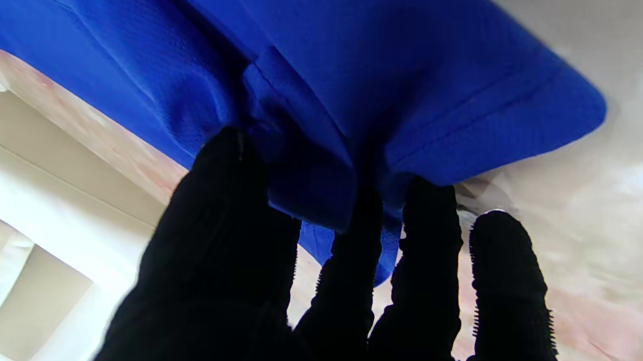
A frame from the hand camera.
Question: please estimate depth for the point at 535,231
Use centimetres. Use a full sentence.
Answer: The camera is separated from the point at 535,231 by 13.0 centimetres.

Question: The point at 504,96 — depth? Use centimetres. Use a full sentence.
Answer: The point at 504,96 has a depth from the camera of 9.1 centimetres.

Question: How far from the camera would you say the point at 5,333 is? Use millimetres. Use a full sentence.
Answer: The camera sees the point at 5,333 at a depth of 411 millimetres.

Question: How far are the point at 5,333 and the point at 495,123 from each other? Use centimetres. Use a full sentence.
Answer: The point at 5,333 and the point at 495,123 sit about 58.1 centimetres from each other.

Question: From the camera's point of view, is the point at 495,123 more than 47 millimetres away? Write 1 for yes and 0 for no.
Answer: 1

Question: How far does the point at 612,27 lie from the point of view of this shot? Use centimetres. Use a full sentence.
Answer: The z-distance from the camera to the point at 612,27 is 7.4 centimetres.

